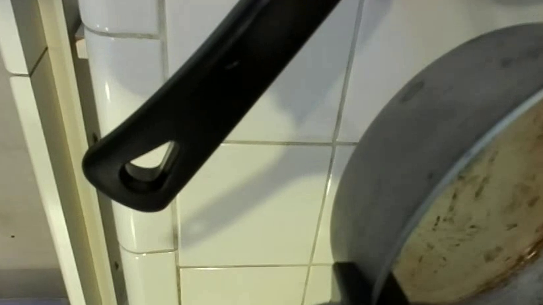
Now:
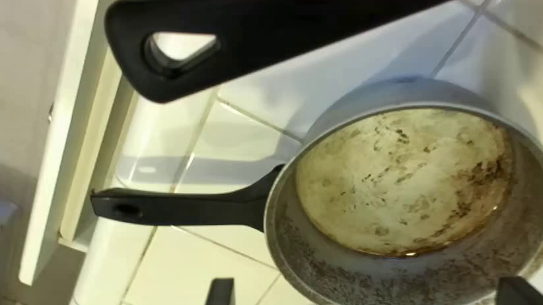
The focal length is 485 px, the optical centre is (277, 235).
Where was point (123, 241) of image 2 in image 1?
[158, 299]
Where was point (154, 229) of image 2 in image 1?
[178, 276]
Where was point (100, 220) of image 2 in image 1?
[128, 288]
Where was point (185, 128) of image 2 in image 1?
hidden
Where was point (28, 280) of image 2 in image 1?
out of view
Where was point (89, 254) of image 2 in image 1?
out of view
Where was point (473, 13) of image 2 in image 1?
out of view
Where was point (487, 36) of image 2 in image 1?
out of view
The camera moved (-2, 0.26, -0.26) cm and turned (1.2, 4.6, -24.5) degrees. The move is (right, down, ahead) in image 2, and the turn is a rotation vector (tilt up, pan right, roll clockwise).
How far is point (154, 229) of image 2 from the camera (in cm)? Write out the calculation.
In image 1: (178, 276)
Lens distortion: small
Without the rotation = (178, 276) rotated by (-1.2, -4.6, 24.5) degrees = (127, 233)
Parallax in x = 127 - 154 = -27 px
Pixels from centre = 127 - 277 = -150 px
Depth = (focal length * move right - pixels from centre * move ahead) / parallax = (485 * (-2) - (-150) * (-0.26)) / (-27) = (-970 - 39) / (-27) = -1009 / (-27) = 37.4 cm
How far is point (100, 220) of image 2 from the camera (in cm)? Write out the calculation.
In image 1: (128, 288)
Lens distortion: small
Without the rotation = (128, 288) rotated by (-1.2, -4.6, 24.5) degrees = (74, 223)
Parallax in x = 74 - 100 = -26 px
Pixels from centre = 74 - 277 = -203 px
Depth = (focal length * move right - pixels from centre * move ahead) / parallax = (485 * (-2) - (-203) * (-0.26)) / (-26) = (-970 - 52.78) / (-26) = -1022.78 / (-26) = 39.3 cm
